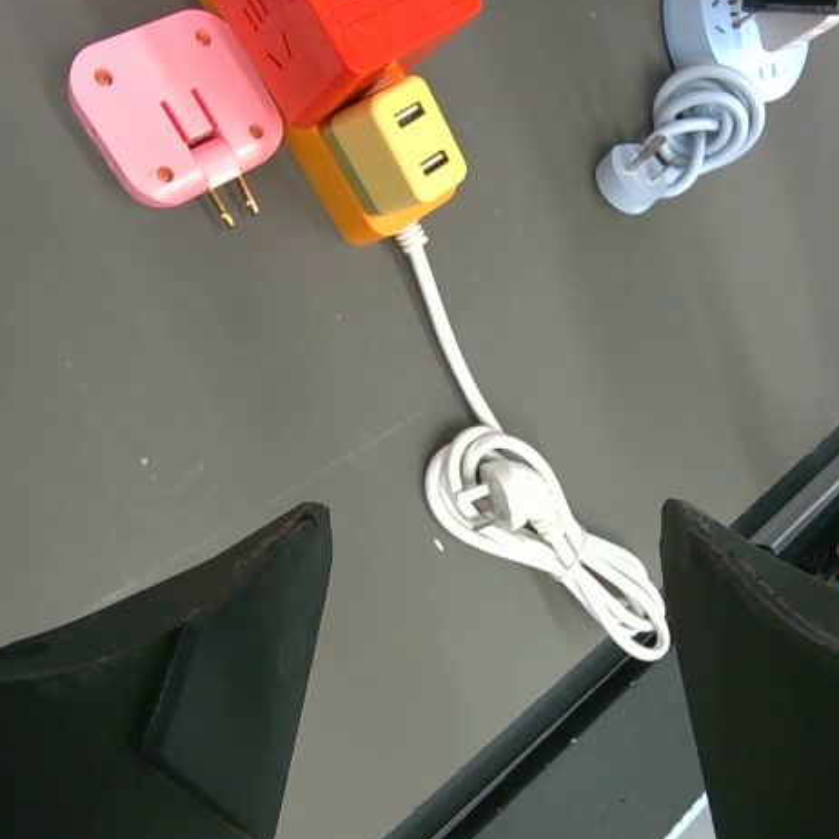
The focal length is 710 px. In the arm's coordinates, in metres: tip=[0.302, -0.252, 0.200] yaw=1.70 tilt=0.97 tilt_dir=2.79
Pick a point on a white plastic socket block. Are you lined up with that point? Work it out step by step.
White plastic socket block: at (707, 26)
Spot straight below the gripper: (259, 456)
Offset right in the image: about 0.240 m
Offset up in the image: about 0.230 m
Image right, in the arm's axes = (cos(yaw), sin(yaw)) = (cos(1.70), sin(1.70)) = (-0.129, 0.992)
Image up, in the arm's axes = (-sin(yaw), cos(yaw)) = (-0.992, -0.129)
Move = offset right * image right + offset up * image up = 0.240 * (-0.129, 0.992) + 0.230 * (-0.992, -0.129) = (-0.259, 0.208) m
New position = tip + move = (0.302, -0.252) + (-0.259, 0.208) = (0.043, -0.044) m
Length of the move = sqrt((-0.259)^2 + 0.208^2) = 0.332 m
Lined up (within 0.02 m)? 0.332 >= 0.02, so no
